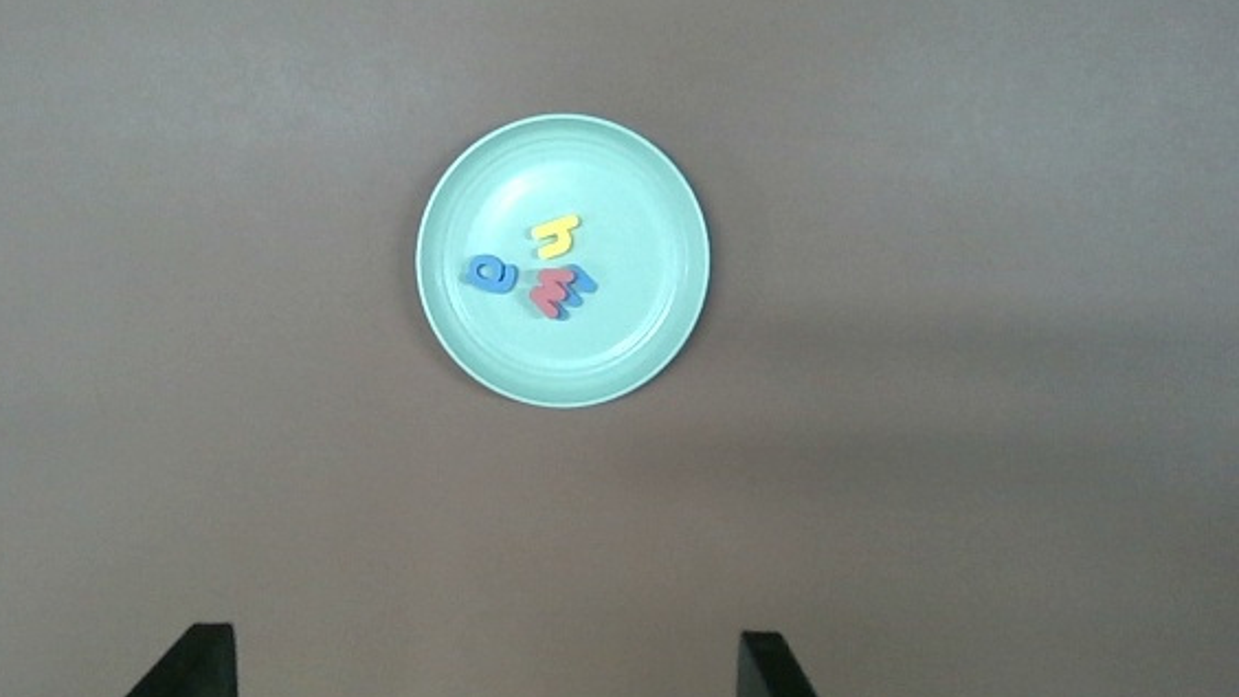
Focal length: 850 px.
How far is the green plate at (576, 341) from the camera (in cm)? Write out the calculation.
True span ≈ 19.9 cm
Edges: (416, 260), (708, 260)
Span in the image = 708 − 416 = 292 px
Depth = focal length × true span ÷ span in the image = 850 × 19.9 ÷ 292 = 57.9 cm
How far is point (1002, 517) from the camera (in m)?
0.635
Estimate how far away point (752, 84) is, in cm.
58.1
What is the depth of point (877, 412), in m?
0.622
